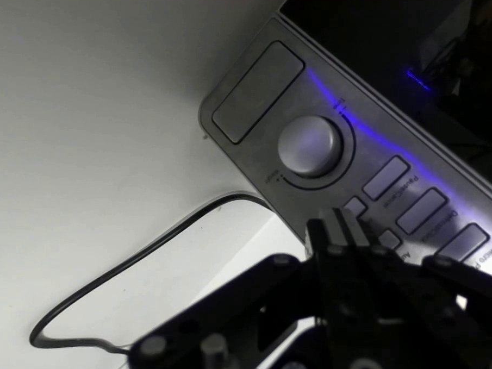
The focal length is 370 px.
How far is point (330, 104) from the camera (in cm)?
19.1
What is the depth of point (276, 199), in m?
0.200
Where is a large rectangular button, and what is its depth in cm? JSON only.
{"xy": [276, 67], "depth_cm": 20.7}
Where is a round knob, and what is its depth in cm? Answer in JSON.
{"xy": [310, 137], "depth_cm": 18.6}
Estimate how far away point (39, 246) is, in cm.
24.8
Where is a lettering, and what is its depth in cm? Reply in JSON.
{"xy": [405, 187], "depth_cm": 17.2}
